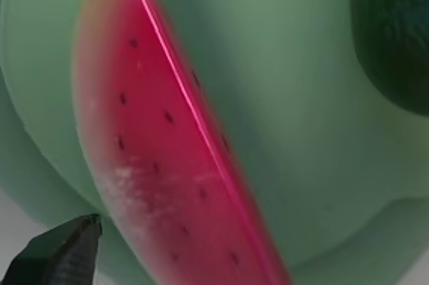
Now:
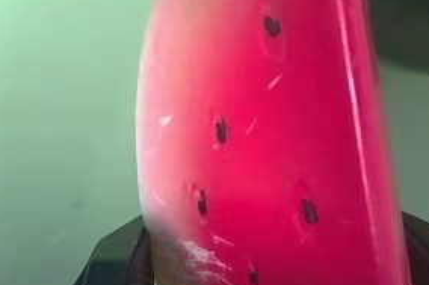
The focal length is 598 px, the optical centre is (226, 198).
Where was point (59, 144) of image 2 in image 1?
hidden
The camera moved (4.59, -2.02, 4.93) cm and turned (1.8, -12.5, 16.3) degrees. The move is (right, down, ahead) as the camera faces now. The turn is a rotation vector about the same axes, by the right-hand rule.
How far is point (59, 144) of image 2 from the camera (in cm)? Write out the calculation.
Match in image 1: hidden, so can't triangulate
Depth by eye: about 16.3 cm
